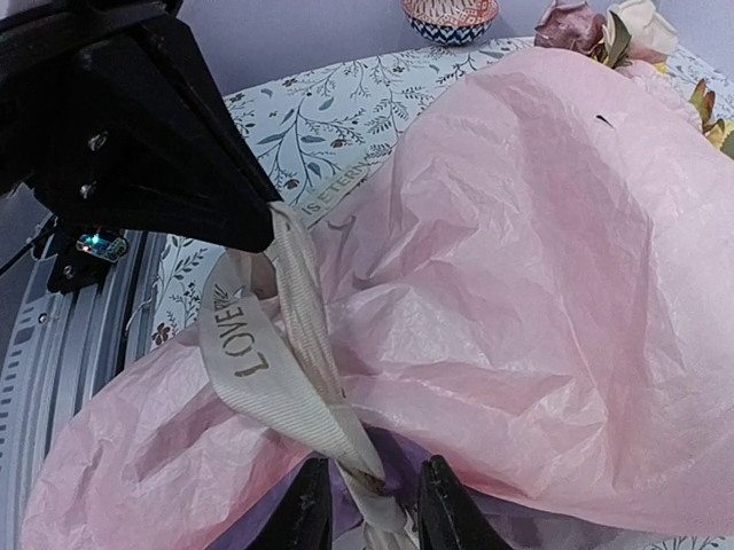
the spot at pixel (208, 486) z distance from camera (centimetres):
11
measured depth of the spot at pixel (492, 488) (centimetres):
11
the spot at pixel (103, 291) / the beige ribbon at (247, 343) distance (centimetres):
22
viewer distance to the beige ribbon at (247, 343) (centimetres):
11
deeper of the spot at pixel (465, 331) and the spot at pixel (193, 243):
spot at pixel (193, 243)
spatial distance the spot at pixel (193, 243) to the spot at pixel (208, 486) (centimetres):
20
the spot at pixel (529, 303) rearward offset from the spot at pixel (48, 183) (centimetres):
4
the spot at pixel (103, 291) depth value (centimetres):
26
